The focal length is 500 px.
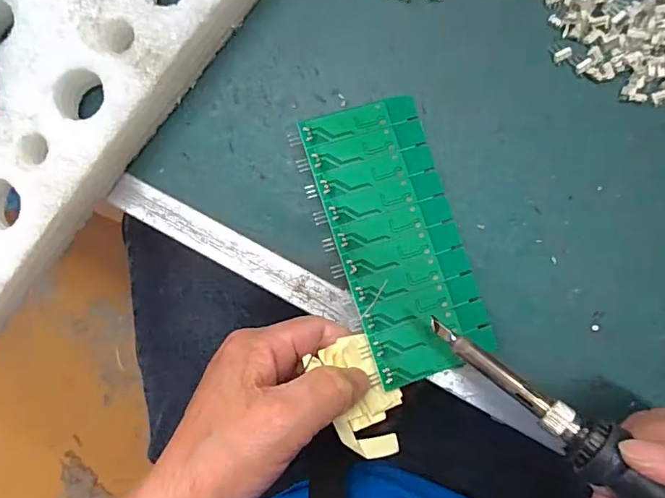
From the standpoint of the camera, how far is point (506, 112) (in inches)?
10.56

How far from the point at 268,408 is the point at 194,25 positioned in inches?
7.15

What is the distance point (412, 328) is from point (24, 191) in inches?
8.08

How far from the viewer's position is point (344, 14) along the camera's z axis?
27.0 centimetres

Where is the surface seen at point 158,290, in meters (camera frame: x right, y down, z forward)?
(-0.136, 0.032, 0.381)

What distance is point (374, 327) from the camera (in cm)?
24.7

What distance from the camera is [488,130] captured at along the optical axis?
0.268 metres

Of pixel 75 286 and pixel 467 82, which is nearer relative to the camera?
pixel 467 82

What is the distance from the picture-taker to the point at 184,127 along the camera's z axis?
0.273 m

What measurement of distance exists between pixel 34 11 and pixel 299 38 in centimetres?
13.4

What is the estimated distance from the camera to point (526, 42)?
266 millimetres

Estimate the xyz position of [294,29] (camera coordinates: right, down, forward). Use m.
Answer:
(-0.021, -0.119, 0.271)

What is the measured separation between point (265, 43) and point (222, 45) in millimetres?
24

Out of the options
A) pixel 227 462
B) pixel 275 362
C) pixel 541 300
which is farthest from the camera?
pixel 541 300

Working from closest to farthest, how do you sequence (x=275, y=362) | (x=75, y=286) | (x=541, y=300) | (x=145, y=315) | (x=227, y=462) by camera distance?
1. (x=227, y=462)
2. (x=275, y=362)
3. (x=541, y=300)
4. (x=145, y=315)
5. (x=75, y=286)

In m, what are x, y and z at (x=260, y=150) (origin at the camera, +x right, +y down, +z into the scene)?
(-0.040, -0.053, 0.270)

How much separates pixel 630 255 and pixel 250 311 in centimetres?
25.1

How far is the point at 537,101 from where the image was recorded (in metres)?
0.267

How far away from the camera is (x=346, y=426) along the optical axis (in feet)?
0.782

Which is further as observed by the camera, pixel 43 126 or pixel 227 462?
pixel 43 126

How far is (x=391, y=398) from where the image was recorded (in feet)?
0.816

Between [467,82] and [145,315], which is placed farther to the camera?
[145,315]

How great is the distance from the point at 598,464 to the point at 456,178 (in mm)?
142
